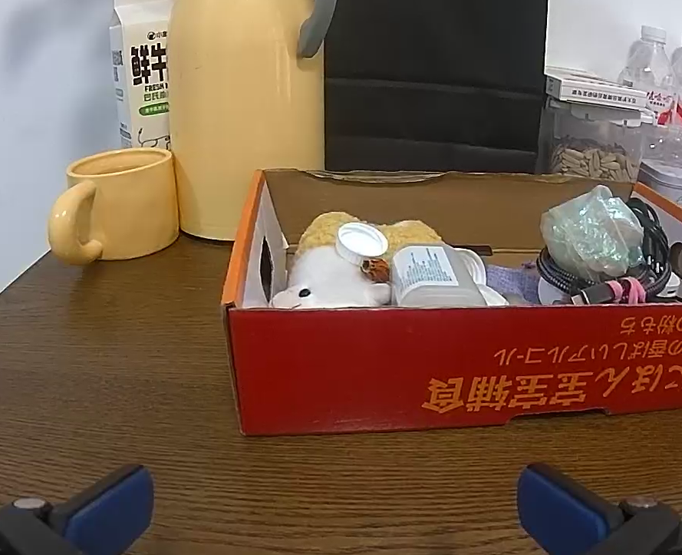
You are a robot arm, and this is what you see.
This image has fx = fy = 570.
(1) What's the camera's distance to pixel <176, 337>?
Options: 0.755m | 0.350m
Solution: 0.350m
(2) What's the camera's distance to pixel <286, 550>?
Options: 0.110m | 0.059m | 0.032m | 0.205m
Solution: 0.205m
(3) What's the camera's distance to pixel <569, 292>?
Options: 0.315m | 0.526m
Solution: 0.315m
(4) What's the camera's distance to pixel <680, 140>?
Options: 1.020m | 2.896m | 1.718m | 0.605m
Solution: 0.605m
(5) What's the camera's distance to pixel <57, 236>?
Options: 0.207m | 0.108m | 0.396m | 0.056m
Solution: 0.396m
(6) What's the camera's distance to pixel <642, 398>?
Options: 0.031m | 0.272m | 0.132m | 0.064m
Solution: 0.272m
